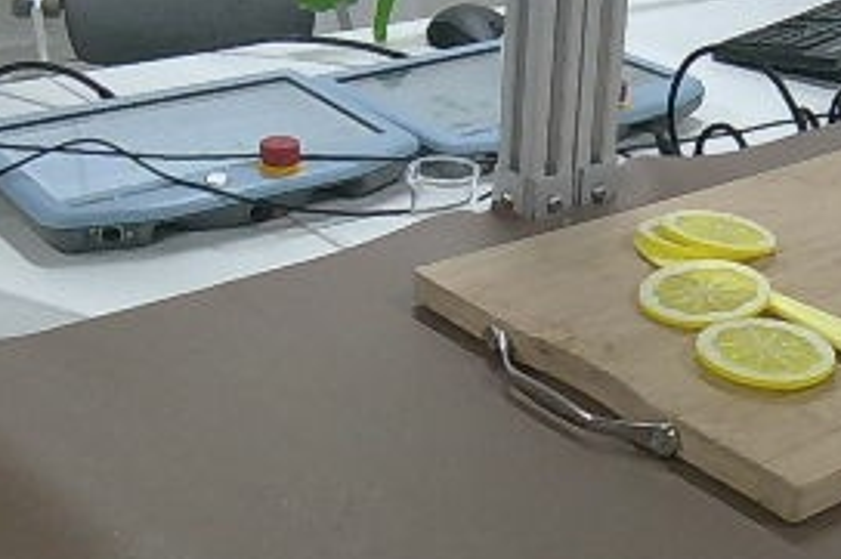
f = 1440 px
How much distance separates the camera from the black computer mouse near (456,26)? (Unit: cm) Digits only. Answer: 145.2
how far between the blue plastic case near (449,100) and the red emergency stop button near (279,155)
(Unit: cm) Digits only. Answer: 24.3
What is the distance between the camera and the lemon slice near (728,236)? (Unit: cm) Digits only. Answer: 70.6
